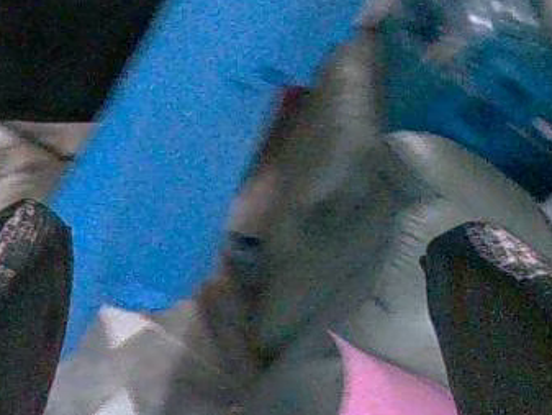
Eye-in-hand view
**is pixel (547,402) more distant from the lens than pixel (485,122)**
no

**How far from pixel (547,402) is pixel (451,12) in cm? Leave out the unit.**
115.3

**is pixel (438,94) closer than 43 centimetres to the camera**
no

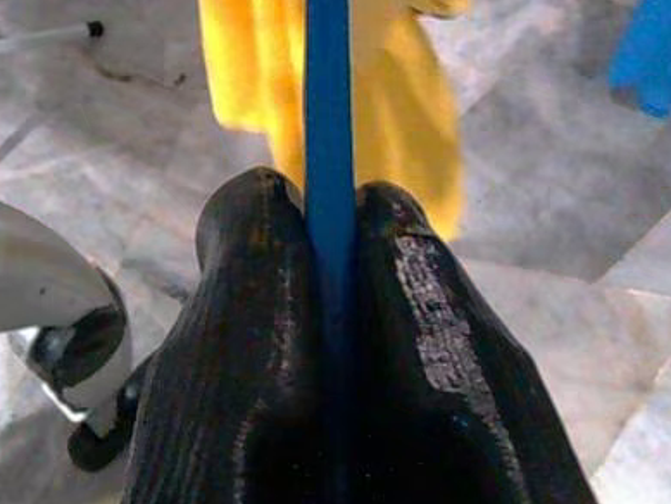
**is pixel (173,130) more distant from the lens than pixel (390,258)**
yes

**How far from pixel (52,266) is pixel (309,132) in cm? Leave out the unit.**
43.2

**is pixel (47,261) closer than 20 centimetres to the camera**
no

